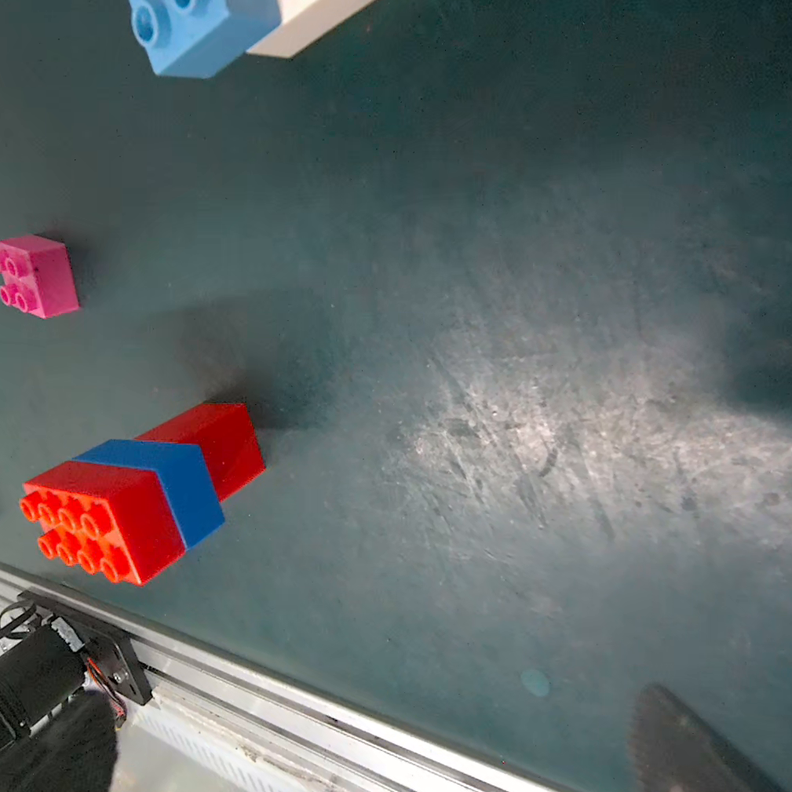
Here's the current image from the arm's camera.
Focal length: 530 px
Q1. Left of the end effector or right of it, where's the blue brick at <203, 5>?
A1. Left.

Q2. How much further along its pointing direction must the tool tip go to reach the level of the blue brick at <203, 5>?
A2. I'd say 3.5 in.

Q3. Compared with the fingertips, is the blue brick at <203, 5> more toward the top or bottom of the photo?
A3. The blue brick at <203, 5> is closer to the top edge than the fingertips.

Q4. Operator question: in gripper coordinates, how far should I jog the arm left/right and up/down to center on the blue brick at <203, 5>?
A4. Move 1.5 in left and 4.5 in up.

